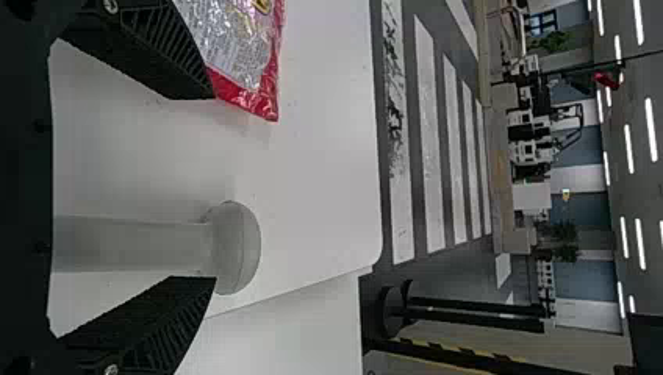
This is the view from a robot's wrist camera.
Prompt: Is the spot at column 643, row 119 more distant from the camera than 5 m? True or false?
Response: True.

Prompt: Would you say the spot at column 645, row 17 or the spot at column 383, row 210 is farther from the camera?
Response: spot at column 645, row 17

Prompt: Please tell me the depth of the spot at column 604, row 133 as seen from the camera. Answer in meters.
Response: 11.56

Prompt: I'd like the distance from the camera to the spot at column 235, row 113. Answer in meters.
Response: 0.33

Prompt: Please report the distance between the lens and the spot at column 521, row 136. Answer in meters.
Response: 8.27

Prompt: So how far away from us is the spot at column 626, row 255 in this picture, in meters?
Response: 9.89

